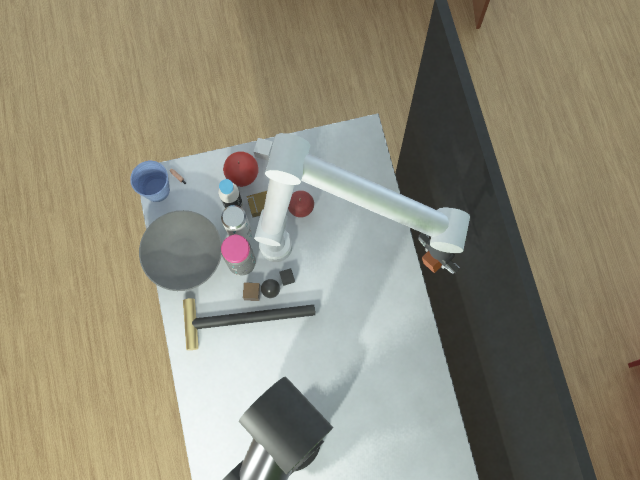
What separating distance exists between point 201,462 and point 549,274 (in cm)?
132.8

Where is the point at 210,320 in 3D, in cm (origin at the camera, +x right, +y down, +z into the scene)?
(-23.8, 17.5, 169.7)

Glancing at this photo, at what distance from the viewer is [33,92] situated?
266.1 centimetres

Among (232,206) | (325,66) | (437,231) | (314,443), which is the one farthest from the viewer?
(325,66)

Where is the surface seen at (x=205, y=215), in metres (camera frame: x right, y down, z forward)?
(-0.262, -0.056, 1.785)

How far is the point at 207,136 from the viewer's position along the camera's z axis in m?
2.61

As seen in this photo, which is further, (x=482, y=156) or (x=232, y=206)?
(x=232, y=206)

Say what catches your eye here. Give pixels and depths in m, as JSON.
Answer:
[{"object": "block", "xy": [263, 149], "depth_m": 1.787}]

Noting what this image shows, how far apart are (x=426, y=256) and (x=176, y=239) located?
58.9 cm

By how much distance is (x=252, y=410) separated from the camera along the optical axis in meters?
1.15

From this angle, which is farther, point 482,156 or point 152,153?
point 152,153

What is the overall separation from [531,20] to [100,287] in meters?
1.71

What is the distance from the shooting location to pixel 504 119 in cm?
260.8

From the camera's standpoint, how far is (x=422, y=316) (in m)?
1.72

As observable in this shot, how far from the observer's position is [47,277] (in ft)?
8.18

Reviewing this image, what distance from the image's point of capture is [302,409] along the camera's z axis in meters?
1.16

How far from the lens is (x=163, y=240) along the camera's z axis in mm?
1761

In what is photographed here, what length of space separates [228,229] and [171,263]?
188 mm
